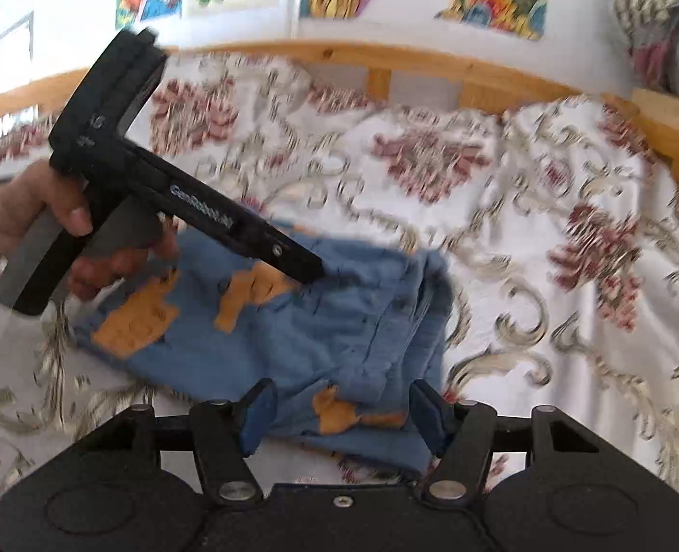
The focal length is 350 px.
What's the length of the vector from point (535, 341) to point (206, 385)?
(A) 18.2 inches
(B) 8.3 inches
B
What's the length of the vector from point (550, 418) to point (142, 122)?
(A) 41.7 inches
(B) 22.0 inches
B
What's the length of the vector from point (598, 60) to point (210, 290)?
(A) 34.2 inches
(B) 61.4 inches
A
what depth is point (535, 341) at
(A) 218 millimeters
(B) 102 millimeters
A
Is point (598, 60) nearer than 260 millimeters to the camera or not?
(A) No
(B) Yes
A
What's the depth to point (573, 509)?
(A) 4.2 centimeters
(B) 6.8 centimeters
A
